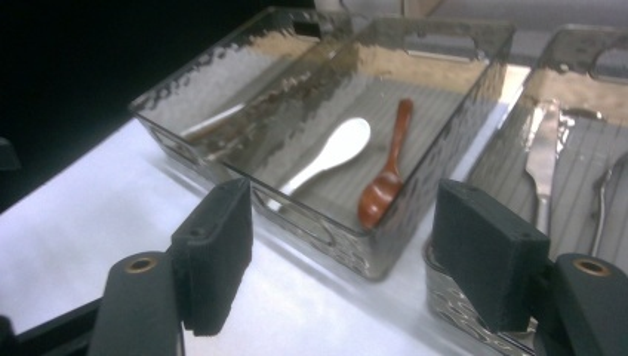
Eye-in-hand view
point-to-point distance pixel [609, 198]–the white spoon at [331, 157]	229mm
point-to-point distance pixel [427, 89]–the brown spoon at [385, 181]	162mm
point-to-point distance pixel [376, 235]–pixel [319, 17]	349mm
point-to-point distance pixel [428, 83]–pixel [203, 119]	308mm
